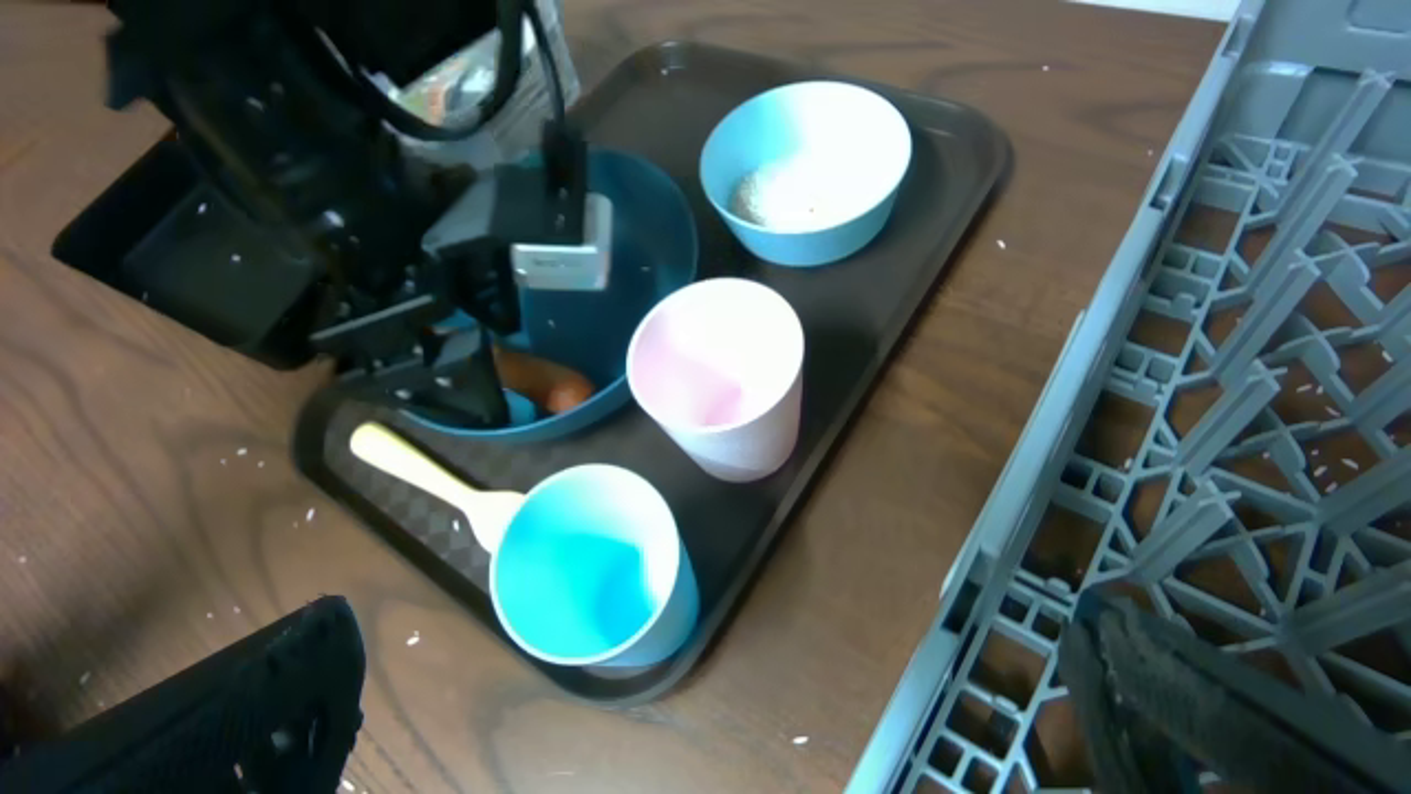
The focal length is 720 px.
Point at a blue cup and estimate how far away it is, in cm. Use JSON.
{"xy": [596, 596], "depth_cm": 33.5}
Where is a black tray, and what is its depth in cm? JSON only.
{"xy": [673, 89], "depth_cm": 53.7}
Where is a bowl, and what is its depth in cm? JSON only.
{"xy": [805, 155], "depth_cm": 44.8}
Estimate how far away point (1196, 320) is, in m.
0.341
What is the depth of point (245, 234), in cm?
56.7
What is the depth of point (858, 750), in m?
0.296
